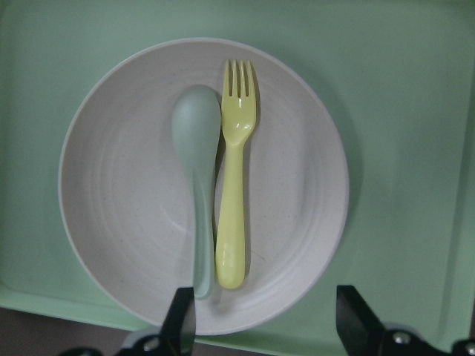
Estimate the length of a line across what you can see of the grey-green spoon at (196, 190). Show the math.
Physical size: about 15.1 cm
Edges: (196, 85), (196, 297)
Size in the image = 297 - 85 = 212 px
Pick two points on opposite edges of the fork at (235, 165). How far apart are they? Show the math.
Physical size: about 15.9 cm
Edges: (231, 288), (240, 61)
Size in the image = sqrt((240 - 231)^2 + (288 - 61)^2) = 227 px
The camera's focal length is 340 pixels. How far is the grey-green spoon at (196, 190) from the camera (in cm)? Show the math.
Depth = focal length * physical size / size in the image = 340 * 15.1 / 212 = 24.2 cm
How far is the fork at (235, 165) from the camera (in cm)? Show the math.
Depth = focal length * physical size / size in the image = 340 * 15.9 / 227 = 23.8 cm
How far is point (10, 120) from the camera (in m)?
0.275
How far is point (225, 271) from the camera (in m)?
0.246
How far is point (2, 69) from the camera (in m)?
0.273
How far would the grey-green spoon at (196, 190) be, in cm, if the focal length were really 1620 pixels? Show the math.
Depth = focal length * physical size / size in the image = 1620 * 15.1 / 212 = 115.4 cm
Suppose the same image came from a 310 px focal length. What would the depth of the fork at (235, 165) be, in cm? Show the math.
Depth = focal length * physical size / size in the image = 310 * 15.9 / 227 = 21.7 cm
